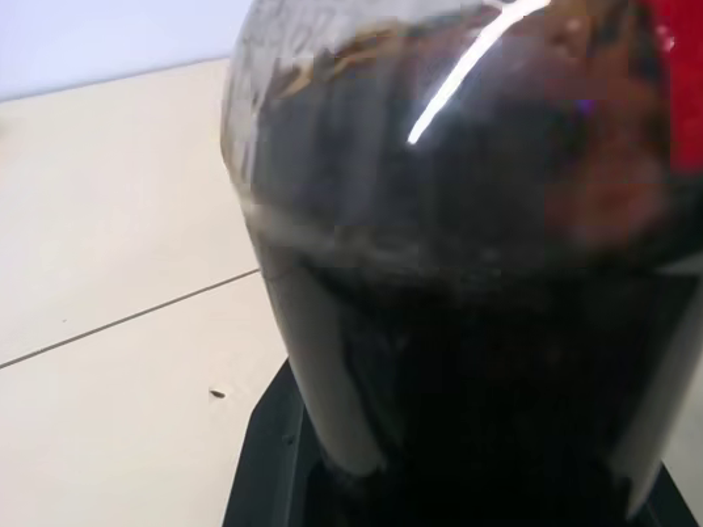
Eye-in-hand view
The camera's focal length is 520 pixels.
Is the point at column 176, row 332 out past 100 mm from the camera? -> Yes.
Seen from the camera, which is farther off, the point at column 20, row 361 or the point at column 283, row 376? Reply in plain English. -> The point at column 20, row 361 is further away.
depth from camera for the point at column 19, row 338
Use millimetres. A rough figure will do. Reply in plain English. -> It's roughly 215 mm from the lens.
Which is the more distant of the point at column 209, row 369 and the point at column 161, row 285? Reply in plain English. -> It would be the point at column 161, row 285.
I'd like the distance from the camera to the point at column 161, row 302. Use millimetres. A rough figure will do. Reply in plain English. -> Looks like 228 mm.
